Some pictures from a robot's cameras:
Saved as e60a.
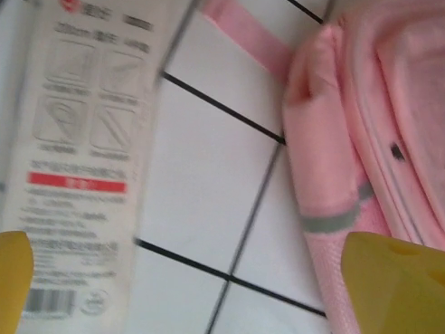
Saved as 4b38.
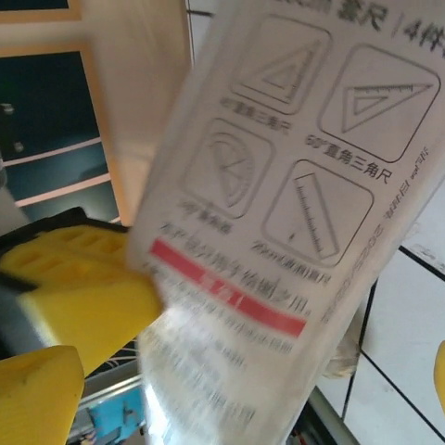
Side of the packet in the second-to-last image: left.
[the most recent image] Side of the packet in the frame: right.
